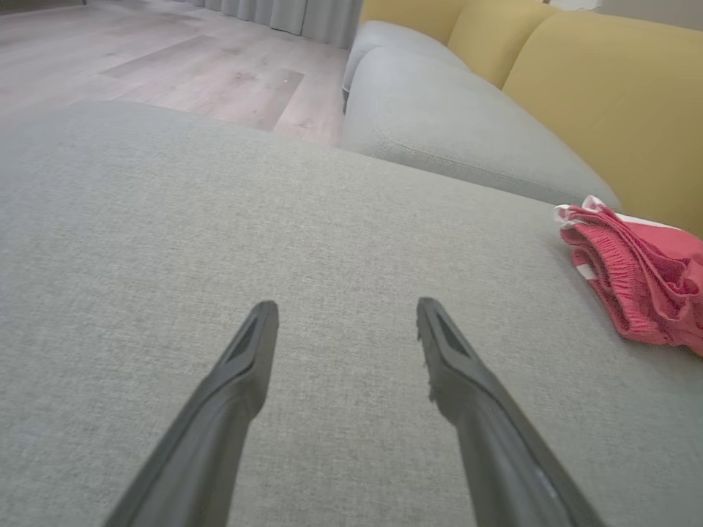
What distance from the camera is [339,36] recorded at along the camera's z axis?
11.184ft

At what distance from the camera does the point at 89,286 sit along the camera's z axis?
0.19 meters

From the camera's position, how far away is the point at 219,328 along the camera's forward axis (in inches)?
7.51

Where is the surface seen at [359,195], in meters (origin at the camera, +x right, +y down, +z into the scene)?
(0.007, -0.064, 0.339)

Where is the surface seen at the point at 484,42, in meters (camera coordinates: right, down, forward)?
(0.677, -1.126, 1.847)

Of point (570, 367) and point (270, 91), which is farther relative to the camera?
point (270, 91)

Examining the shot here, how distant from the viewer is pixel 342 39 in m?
3.42

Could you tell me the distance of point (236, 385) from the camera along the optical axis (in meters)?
0.08

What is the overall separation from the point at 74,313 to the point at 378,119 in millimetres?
666

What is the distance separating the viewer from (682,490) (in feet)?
0.62

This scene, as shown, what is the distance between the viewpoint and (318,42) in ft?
10.98

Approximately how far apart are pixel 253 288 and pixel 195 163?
0.539 feet

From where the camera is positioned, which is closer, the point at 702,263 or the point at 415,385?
the point at 415,385

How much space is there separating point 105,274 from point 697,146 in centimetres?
95.2

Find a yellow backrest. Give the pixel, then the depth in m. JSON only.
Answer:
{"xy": [647, 110], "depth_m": 0.795}

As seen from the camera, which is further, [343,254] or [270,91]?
[270,91]

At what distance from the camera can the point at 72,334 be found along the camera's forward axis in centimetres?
16.9

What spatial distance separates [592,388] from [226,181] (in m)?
0.31
